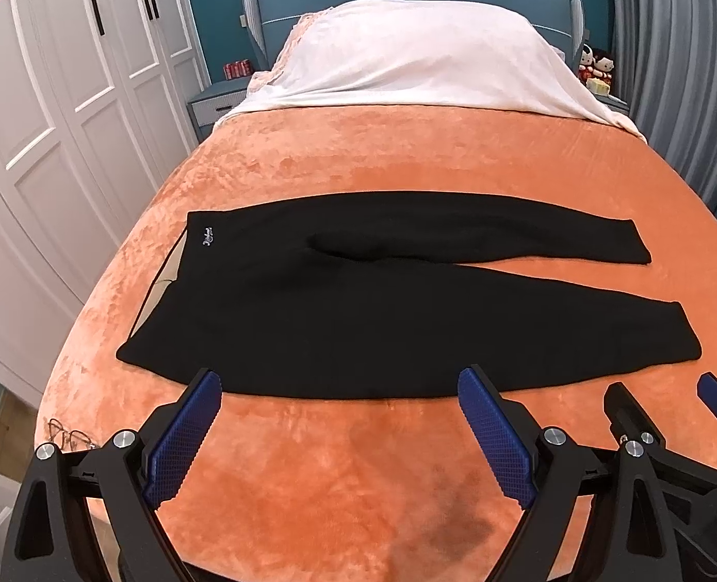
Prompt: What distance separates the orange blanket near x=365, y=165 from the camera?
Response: Roughly 66.3 centimetres

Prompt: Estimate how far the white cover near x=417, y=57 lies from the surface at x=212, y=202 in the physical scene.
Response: Roughly 82.1 centimetres

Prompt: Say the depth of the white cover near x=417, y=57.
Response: Roughly 85.5 centimetres

